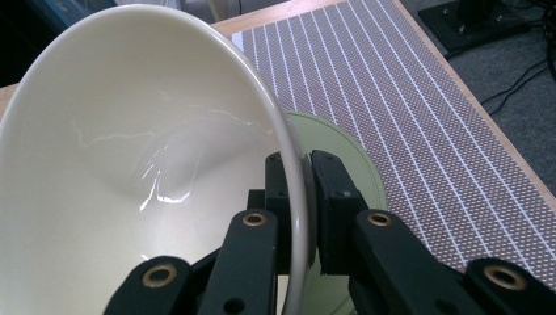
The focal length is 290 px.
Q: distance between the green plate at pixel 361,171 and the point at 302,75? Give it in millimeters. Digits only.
107
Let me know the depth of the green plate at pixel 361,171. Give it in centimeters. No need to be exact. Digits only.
17
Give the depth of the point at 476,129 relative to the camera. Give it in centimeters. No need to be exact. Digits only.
18
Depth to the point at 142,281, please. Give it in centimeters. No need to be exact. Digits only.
5
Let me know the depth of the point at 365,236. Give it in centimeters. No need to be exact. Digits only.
6
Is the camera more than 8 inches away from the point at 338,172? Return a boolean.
false
